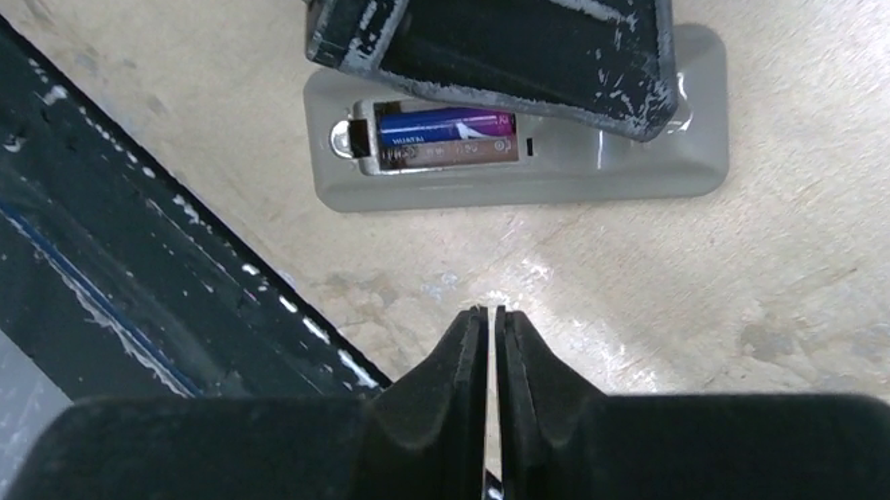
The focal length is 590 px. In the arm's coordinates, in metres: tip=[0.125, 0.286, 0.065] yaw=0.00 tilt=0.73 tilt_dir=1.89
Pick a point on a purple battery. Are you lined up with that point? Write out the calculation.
Purple battery: pixel (440, 125)
Going straight down, the gripper lands at: (536, 266)
Error right in the picture ~ -0.025 m
Error up in the picture ~ 0.047 m
Picture right, in the arm's axes = (cos(yaw), sin(yaw)) = (cos(0.00), sin(0.00)) = (1.000, 0.000)
Picture up, in the arm's axes = (-sin(yaw), cos(yaw)) = (0.000, 1.000)
Move = error right * picture right + error up * picture up = -0.025 * (1.000, 0.000) + 0.047 * (0.000, 1.000) = (-0.025, 0.047) m
New position = tip + move = (0.125, 0.286) + (-0.025, 0.047) = (0.100, 0.333) m
Distance to move = sqrt((-0.025)**2 + 0.047**2) = 0.053 m
Lined up (within 0.02 m)? 0.053 >= 0.02, so no
